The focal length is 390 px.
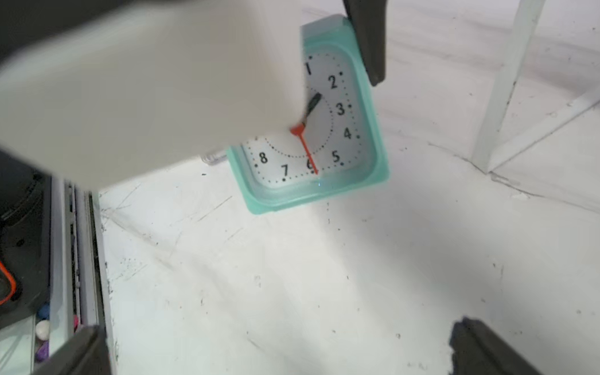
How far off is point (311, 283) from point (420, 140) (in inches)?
5.61

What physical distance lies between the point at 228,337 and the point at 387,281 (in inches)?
3.86

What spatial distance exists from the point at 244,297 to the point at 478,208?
163 mm

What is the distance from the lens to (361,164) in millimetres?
154

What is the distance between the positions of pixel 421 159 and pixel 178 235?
7.40 inches

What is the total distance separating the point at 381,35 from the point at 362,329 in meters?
0.159

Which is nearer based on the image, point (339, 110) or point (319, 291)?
point (339, 110)

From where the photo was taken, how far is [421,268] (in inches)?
9.85

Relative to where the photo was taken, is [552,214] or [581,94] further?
[581,94]

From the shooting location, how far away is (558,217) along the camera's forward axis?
264 millimetres

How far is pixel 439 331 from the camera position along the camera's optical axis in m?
0.228

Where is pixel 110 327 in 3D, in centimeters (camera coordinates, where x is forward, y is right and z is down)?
(24.1, -11.5, 7.7)

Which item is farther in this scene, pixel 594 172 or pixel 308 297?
pixel 594 172

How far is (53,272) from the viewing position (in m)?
0.264

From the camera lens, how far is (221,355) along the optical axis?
227 millimetres

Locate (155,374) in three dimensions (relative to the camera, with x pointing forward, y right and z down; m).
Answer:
(0.223, -0.080, 0.093)

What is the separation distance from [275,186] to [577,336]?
7.03 inches

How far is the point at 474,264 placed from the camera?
0.249 metres

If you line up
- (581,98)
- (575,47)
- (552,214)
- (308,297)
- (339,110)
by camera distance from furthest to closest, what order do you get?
(575,47)
(581,98)
(552,214)
(308,297)
(339,110)

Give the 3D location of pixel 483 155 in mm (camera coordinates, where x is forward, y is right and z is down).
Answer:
(278, 128, -23)

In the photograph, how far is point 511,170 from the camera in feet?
0.949

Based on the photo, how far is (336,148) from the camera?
0.499ft

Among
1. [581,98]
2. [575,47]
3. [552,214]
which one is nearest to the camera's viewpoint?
[552,214]
